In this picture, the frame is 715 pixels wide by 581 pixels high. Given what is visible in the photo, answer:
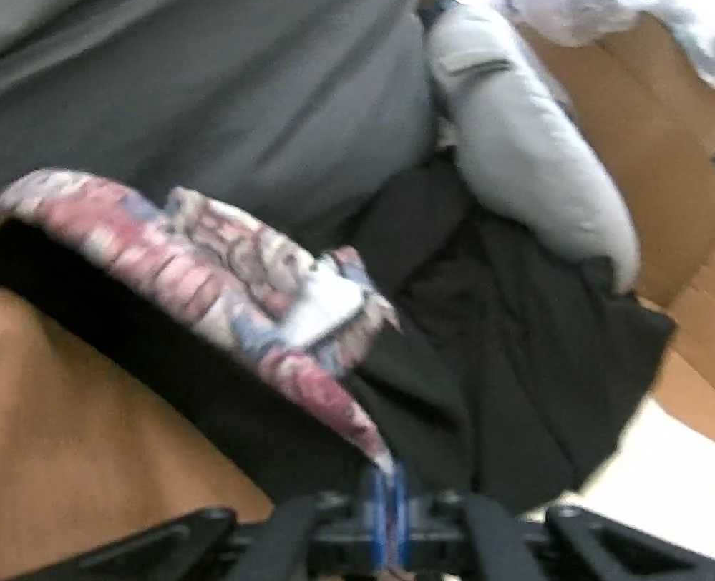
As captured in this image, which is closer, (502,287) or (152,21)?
(152,21)

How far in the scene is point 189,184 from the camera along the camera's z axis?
273mm

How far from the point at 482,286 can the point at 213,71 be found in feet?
0.718

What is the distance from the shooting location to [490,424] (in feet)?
1.017

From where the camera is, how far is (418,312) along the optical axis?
338 mm

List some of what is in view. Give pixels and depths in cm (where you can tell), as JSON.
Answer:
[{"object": "black garment", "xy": [217, 271]}, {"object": "grey pillow", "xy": [117, 21], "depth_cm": 20.3}]

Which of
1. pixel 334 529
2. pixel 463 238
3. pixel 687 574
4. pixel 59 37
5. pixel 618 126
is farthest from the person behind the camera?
pixel 618 126

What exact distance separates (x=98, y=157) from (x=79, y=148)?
11 millimetres

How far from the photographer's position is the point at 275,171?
0.980 feet

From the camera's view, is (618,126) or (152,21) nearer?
(152,21)

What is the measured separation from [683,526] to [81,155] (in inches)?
18.15

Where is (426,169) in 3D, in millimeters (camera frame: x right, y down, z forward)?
(50, -90, 384)

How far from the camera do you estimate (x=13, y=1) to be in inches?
6.48

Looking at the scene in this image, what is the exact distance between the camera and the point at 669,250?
542 mm

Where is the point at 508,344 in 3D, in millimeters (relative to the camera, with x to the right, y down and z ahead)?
(98, 34, 333)

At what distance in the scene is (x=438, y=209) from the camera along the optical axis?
1.211 ft

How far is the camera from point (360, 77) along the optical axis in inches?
12.77

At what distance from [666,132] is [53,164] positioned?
560 millimetres
